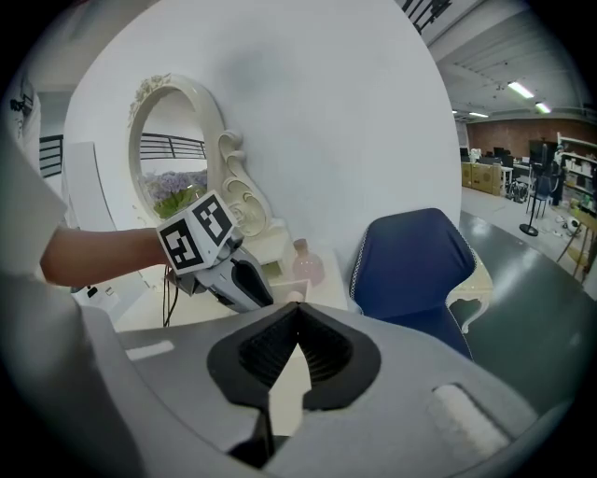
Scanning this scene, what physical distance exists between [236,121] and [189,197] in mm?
261

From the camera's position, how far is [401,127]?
0.298 m

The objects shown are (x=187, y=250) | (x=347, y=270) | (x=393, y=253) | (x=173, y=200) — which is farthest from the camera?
(x=347, y=270)

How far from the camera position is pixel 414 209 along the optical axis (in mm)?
388

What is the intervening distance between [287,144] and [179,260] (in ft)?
1.235

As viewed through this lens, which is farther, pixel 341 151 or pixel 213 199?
pixel 341 151

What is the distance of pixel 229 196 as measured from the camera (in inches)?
15.03

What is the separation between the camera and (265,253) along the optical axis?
0.341 metres

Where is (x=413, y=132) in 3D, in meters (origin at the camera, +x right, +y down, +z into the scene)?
(0.349, -0.310, 0.297)

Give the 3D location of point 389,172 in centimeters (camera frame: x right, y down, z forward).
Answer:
(27.1, -18.6, 35.7)

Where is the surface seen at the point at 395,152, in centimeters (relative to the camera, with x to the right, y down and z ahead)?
(28.5, -24.2, 33.3)

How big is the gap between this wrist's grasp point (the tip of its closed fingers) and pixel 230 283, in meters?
0.107

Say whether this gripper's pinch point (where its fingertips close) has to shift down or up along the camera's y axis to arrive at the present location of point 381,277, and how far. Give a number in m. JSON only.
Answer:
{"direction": "down", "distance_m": 0.077}

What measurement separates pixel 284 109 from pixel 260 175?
0.668 ft

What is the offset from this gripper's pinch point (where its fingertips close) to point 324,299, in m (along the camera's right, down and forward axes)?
(0.061, 0.082, 0.170)

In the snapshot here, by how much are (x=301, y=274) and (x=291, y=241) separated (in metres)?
0.139

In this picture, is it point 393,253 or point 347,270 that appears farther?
point 347,270

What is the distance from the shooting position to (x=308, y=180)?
391 millimetres

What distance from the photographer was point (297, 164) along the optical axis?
375mm

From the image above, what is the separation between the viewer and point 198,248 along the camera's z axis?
0.121 meters

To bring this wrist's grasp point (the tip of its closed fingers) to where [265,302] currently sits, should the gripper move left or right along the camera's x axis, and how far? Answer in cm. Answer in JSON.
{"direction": "left", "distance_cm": 4.8}

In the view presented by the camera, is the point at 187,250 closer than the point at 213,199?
Yes

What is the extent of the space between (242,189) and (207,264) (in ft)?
0.988

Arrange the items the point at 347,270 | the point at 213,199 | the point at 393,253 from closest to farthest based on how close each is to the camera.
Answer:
the point at 213,199 → the point at 393,253 → the point at 347,270

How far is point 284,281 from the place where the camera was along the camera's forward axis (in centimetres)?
35.6

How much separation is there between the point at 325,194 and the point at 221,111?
0.414 meters

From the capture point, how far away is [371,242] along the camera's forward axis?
39.9 cm
